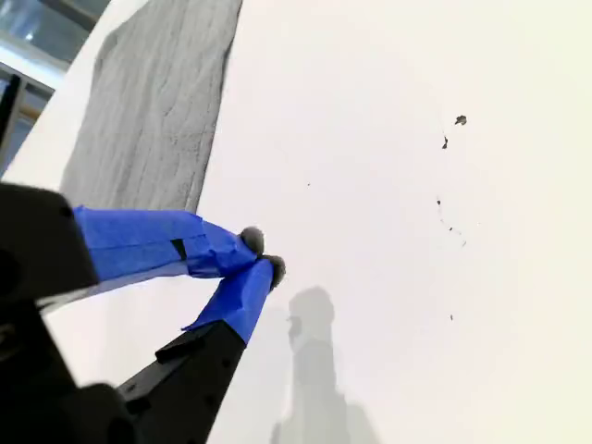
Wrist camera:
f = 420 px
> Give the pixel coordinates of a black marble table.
not in frame
